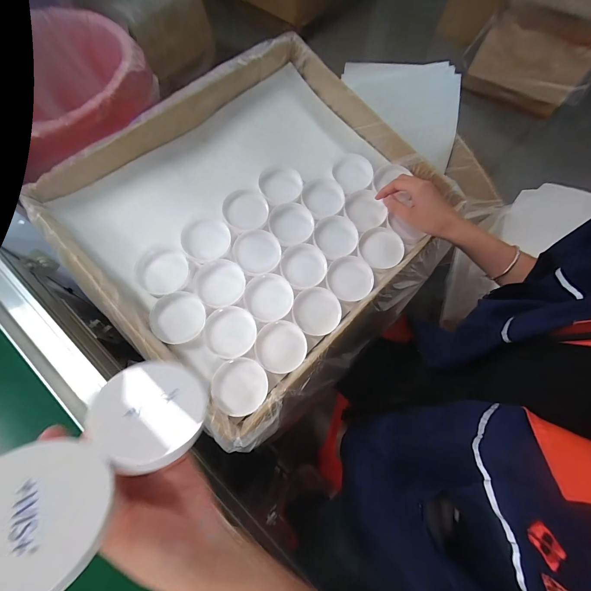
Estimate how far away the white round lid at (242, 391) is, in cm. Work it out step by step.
Edge pixels: (239, 358), (239, 418)
True size: about 8.5 cm
Apparent size = 418 - 358 = 60 px
Focal length: about 270 px
Depth = focal length * true size / apparent size = 270 * 8.5 / 60 = 38.2 cm
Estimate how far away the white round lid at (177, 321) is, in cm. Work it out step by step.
Edge pixels: (148, 318), (205, 318)
True size: about 8.5 cm
Apparent size = 205 - 148 = 57 px
Depth = focal length * true size / apparent size = 270 * 8.5 / 57 = 40.3 cm
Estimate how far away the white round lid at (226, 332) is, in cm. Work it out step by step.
Edge pixels: (203, 334), (256, 334)
True size: about 8.1 cm
Apparent size = 256 - 203 = 53 px
Depth = focal length * true size / apparent size = 270 * 8.1 / 53 = 41.3 cm
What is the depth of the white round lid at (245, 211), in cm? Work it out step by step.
Edge pixels: (222, 211), (269, 211)
True size: about 7.8 cm
Apparent size = 269 - 222 = 47 px
Depth = focal length * true size / apparent size = 270 * 7.8 / 47 = 44.8 cm
